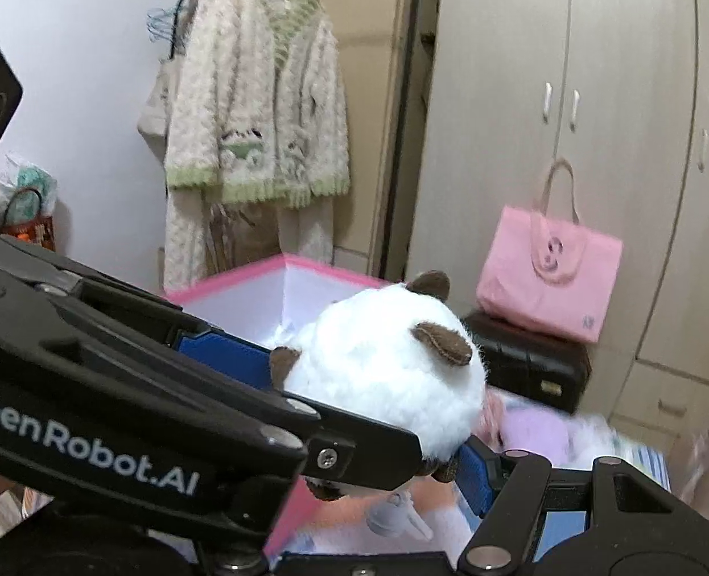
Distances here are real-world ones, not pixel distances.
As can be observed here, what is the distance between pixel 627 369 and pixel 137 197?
1.724 metres

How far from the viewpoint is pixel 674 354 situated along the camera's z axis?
897mm

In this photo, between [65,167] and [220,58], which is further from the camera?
[65,167]

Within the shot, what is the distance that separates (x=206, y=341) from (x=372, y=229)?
4.075 feet

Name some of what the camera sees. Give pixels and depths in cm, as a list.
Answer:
- knitted cardigan [256,99]: 99.4 cm

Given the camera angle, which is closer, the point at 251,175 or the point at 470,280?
the point at 251,175

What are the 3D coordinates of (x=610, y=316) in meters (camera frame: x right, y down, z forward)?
(0.673, 0.058, 0.971)

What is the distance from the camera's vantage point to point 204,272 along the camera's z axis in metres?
1.113

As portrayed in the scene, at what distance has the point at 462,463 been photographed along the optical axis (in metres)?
0.117

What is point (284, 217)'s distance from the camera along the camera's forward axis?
1.339 meters

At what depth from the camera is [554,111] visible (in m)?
0.917

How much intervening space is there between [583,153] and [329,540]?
1.016 metres

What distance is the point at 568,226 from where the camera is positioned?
917 millimetres

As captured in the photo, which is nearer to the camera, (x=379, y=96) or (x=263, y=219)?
(x=379, y=96)

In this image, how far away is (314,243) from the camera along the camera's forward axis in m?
1.385

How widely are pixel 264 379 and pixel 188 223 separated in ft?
3.210

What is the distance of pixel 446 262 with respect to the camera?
3.786 feet

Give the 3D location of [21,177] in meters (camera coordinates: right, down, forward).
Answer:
(-0.997, -0.371, 0.960)
